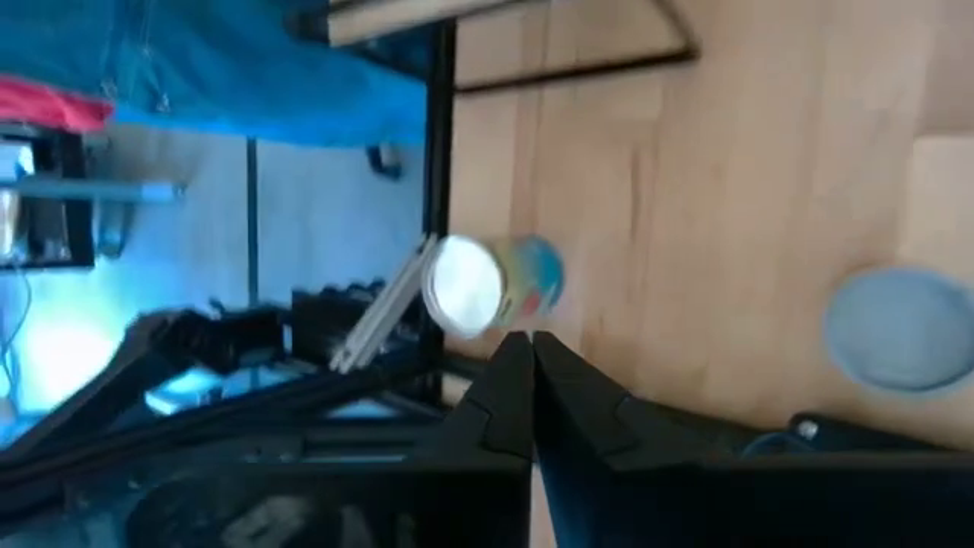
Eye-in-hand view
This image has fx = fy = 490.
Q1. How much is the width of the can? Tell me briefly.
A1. 0.060 meters wide.

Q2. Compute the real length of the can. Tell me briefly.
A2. 0.111 meters end to end.

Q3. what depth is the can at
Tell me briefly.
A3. That's 0.326 meters.

